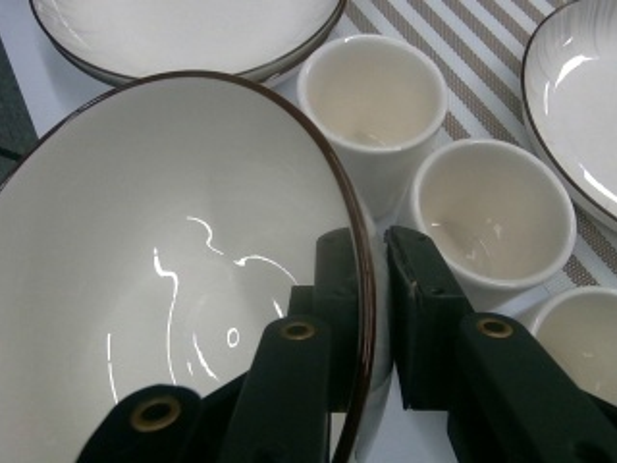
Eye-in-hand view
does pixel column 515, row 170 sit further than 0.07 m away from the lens Yes.
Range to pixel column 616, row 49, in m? 0.262 m.
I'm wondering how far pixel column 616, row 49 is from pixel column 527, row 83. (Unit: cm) 9.4 cm.
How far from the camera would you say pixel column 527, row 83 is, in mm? 226 mm.
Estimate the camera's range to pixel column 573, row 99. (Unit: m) 0.251 m.
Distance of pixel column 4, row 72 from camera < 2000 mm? Yes.
